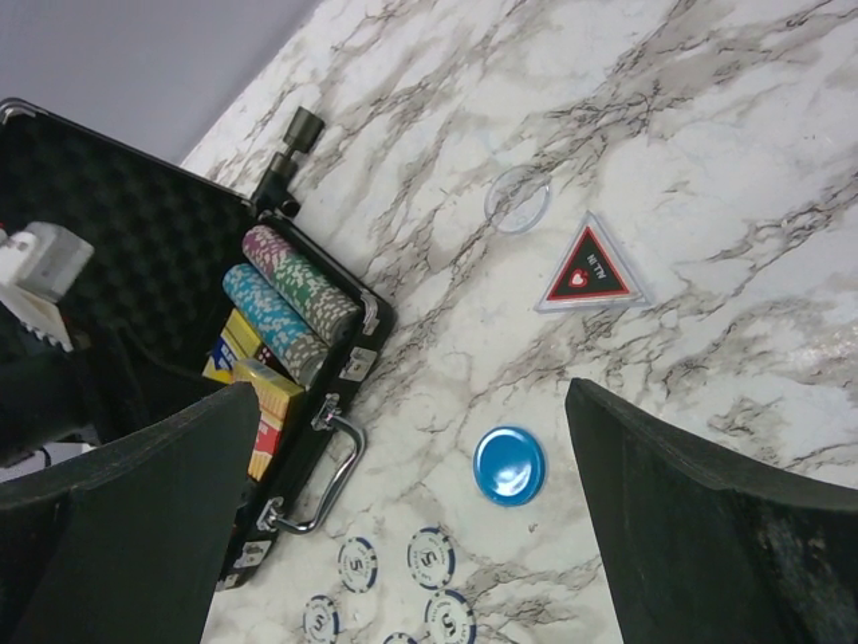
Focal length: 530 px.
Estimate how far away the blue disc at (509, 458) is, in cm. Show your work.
Actual size ≈ 4.9 cm
Endpoints: (509, 427), (509, 505)
Apparent size = 505 − 427 = 78 px
Distance = focal length × actual size / apparent size = 530 × 4.9 / 78 = 33.3 cm
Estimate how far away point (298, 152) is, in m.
0.566
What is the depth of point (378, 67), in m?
0.508
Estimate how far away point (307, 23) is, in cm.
61.0
